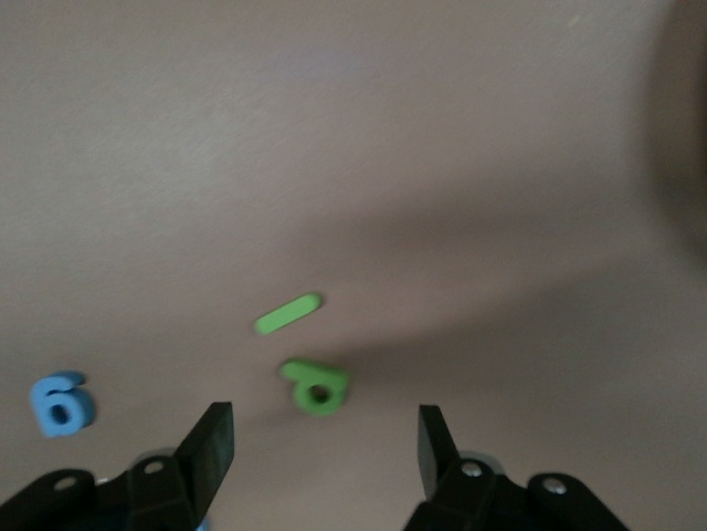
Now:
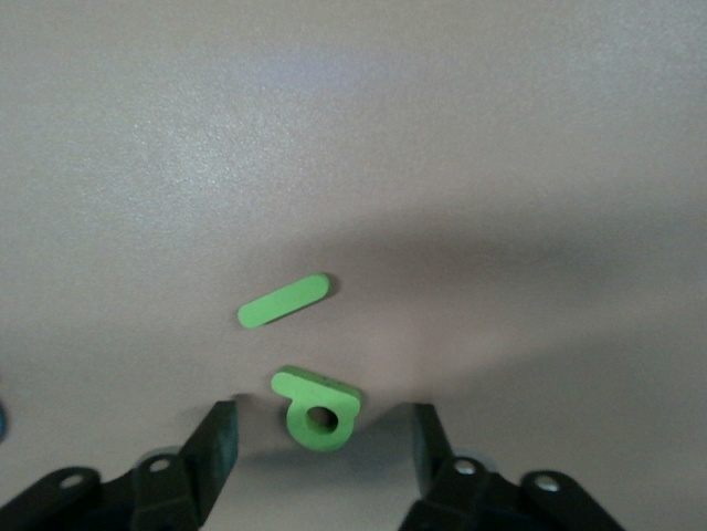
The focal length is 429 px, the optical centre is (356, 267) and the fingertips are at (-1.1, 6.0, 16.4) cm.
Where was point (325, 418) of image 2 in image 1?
[323, 392]
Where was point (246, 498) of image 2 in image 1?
[263, 458]
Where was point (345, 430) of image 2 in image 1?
[338, 399]
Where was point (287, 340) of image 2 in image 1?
[291, 339]
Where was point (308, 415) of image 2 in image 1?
[310, 391]
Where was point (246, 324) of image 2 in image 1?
[260, 332]
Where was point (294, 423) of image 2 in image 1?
[299, 397]
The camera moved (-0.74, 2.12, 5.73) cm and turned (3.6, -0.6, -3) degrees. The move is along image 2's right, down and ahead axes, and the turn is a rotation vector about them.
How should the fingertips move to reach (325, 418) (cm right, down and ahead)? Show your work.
In image 1: (323, 392)
Lens distortion: small
Without the rotation = (323, 392) rotated by (-3.6, 0.6, 3) degrees = (320, 420)
Disparity in x = 320 - 325 = -5 px, too small to triangulate
Depth ~ 15.6 cm
Right of the camera = (x - centre x) * depth / focal length = (325 - 356) * 15.6 / 429 = -1.1 cm
Down from the camera = (y - centre y) * depth / focal length = (418 - 267) * 15.6 / 429 = 5.5 cm
From the fingertips = (right, down, depth) - fingertips = (-1.1, 5.5, 15.6) - (-1.1, 6.0, 16.4) = (0.0, -0.5, -0.8) cm
Would the fingertips close on that exact spot? yes
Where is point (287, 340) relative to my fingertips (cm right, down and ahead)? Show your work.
In image 1: (291, 339)
Lens distortion: small
Without the rotation = (291, 339) rotated by (-3.6, 0.6, 3) degrees = (290, 363)
Disparity in y = 363 - 340 = 23 px
Pixels from centre = 363 - 267 = 96 px
Depth = (focal length * move down - pixels from centre * move ahead) / disparity = (429 * 2.12 - 96 * 5.73) / 23 = (909.48 - 550.08) / 23 = 359.4 / 23 = 15.6 cm
Right of the camera = (x - centre x) * depth / focal length = (287 - 356) * 15.6 / 429 = -2.5 cm
Down from the camera = (y - centre y) * depth / focal length = (340 - 267) * 15.6 / 429 = 2.7 cm
From the fingertips = (right, down, depth) - fingertips = (-2.5, 2.7, 15.6) - (-1.1, 6.0, 16.4) = (-1.4, -3.3, -0.8) cm
Would the fingertips close on that exact spot? no
